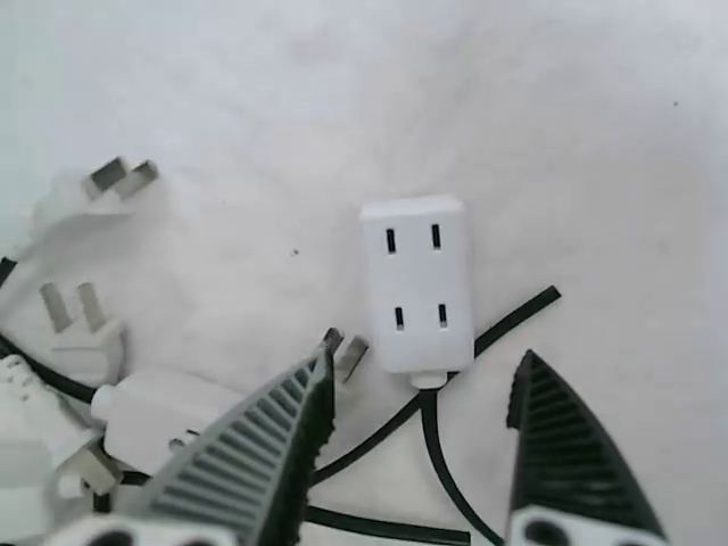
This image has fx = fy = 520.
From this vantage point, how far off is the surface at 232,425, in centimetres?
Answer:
10.5 cm.
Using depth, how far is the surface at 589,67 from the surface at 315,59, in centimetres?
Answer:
6.6 cm.
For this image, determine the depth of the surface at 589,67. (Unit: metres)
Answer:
0.125 m.
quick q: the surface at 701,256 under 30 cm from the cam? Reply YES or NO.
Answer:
YES.
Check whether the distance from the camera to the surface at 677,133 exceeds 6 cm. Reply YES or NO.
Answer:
YES.
